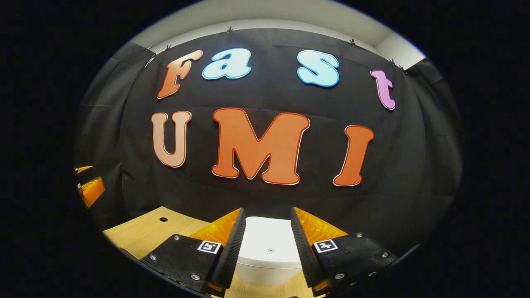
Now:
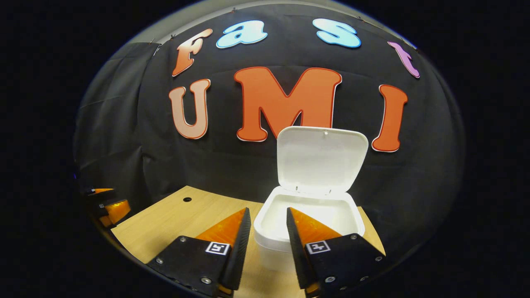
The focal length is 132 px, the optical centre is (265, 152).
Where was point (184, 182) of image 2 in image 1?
[159, 203]
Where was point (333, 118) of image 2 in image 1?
[297, 161]
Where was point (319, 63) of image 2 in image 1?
[292, 107]
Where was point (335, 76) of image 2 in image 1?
[304, 122]
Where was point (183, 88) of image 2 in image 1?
[165, 115]
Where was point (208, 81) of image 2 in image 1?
[189, 114]
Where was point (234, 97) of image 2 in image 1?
[213, 134]
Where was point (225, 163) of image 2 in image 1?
[199, 192]
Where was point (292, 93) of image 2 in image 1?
[263, 138]
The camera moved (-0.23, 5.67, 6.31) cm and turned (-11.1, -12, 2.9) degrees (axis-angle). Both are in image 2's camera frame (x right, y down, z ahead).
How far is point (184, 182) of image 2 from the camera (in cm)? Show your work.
Same point in image 1: (159, 203)
Lens distortion: too large to triangulate
Estimated depth ≈ 66.2 cm
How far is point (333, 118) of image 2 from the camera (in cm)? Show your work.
Same point in image 1: (297, 161)
Lens distortion: too large to triangulate
Estimated depth ≈ 35.1 cm
